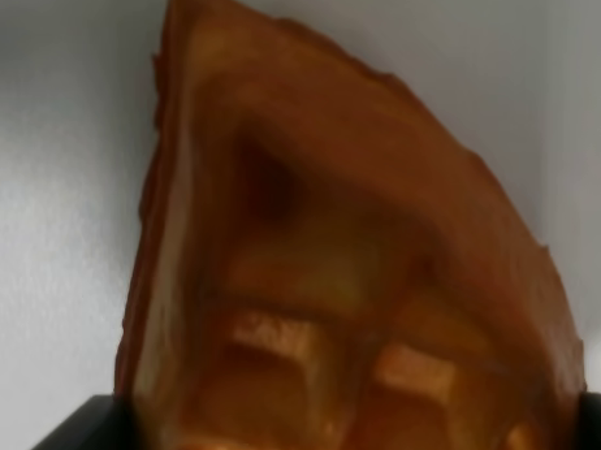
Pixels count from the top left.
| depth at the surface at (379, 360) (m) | 0.094 |
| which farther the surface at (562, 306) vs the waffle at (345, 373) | surface at (562, 306) |
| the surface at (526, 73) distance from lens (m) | 0.115 |
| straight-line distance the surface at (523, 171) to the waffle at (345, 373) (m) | 0.048 |
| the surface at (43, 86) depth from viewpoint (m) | 0.115 |
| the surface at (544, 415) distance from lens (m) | 0.099 |
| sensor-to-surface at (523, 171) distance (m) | 0.122 |
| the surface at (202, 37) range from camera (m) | 0.097 |
